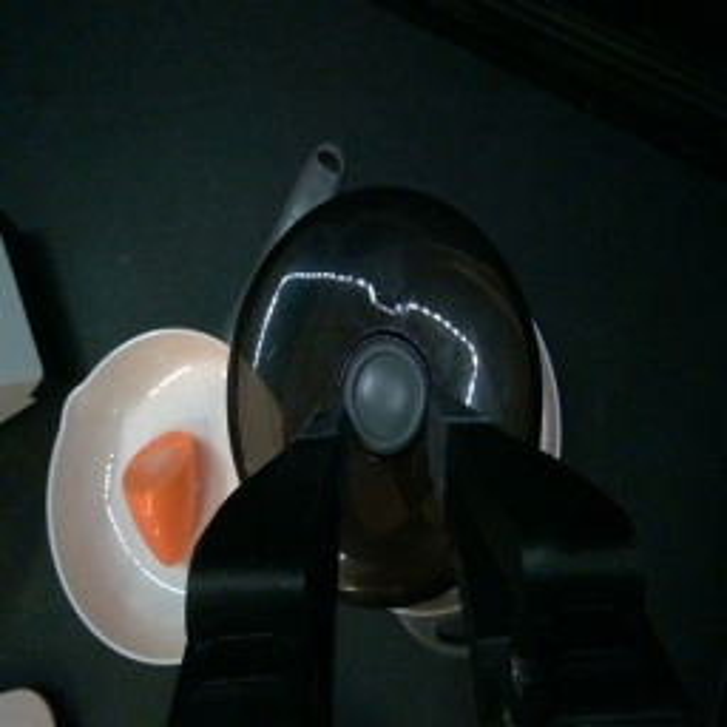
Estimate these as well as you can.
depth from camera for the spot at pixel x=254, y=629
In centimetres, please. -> about 7.1 centimetres
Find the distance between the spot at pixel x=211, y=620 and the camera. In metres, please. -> about 0.071 metres
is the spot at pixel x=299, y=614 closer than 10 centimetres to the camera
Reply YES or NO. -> YES
